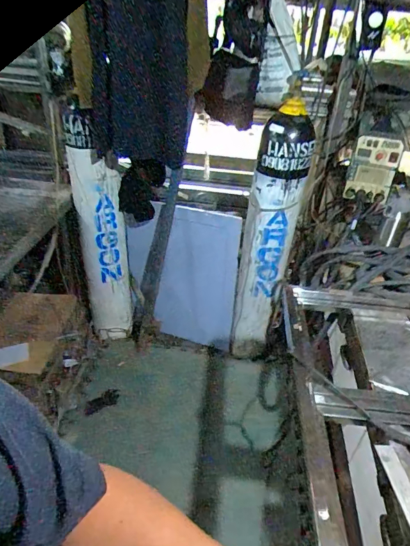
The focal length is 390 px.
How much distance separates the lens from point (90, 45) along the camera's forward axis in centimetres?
117.9

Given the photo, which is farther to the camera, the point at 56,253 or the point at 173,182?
the point at 173,182

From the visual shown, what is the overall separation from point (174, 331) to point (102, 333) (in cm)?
36.7

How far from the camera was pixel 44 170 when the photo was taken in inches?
77.24

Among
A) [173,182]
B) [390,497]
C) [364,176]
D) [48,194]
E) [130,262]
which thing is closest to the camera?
[390,497]

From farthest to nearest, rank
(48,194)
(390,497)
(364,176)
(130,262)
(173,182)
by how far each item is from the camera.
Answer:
(173,182)
(130,262)
(48,194)
(364,176)
(390,497)

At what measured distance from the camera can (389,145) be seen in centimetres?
128.3

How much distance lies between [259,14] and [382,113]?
552 millimetres

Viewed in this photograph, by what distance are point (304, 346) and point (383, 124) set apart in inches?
37.74

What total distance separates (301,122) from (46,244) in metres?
1.29

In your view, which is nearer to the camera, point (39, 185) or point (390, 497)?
point (390, 497)

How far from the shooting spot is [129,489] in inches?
14.35

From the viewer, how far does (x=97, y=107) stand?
1479 mm

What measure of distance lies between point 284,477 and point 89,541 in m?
1.31

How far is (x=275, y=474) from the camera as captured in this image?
4.833ft

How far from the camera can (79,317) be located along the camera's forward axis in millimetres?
2035

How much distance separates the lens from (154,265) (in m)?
1.90

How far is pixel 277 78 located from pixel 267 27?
0.634 ft

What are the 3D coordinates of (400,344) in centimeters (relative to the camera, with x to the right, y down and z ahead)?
(54.5, 19.9, 109.0)

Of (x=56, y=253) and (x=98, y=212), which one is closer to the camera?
(x=98, y=212)

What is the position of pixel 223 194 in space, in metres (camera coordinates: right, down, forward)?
(0.106, -0.452, 2.261)

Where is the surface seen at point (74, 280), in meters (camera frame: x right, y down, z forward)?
(-0.678, 0.038, 2.025)

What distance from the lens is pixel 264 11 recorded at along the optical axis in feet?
4.04
